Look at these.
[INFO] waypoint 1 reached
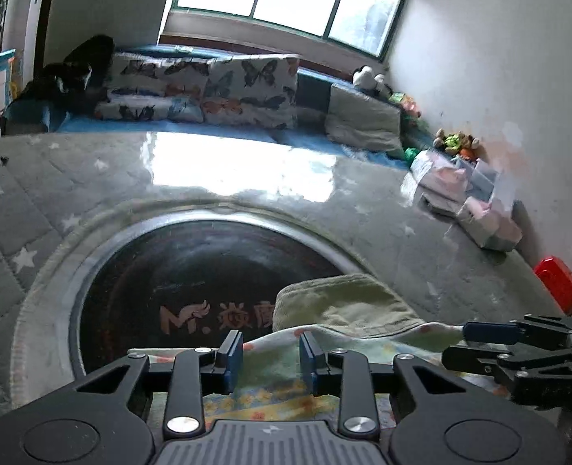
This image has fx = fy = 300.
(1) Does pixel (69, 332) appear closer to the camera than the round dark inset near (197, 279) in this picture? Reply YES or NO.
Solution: YES.
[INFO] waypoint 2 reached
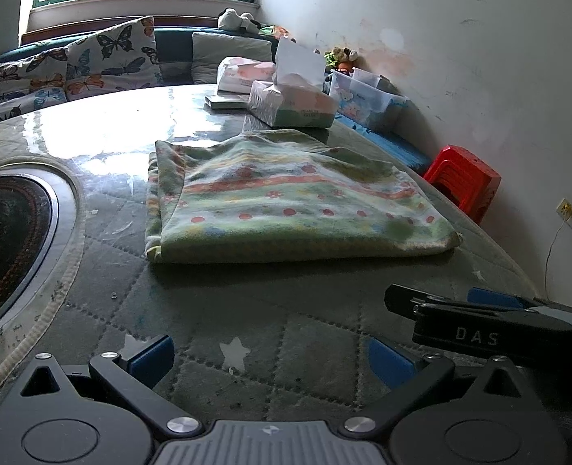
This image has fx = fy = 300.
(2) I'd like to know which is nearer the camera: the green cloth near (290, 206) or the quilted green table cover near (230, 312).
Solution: quilted green table cover
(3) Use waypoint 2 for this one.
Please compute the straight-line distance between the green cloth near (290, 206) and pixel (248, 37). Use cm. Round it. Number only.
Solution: 223
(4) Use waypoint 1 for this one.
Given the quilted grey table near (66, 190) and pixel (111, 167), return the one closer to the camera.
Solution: quilted grey table near (66, 190)
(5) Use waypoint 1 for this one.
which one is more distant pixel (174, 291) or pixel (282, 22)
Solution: pixel (282, 22)
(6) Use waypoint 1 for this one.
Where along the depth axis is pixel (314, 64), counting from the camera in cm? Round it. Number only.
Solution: 215
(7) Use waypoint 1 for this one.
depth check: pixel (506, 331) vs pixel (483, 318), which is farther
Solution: pixel (483, 318)
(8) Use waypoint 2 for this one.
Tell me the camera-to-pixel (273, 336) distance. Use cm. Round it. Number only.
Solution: 18
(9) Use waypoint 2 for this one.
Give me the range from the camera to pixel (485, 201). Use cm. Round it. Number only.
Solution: 126
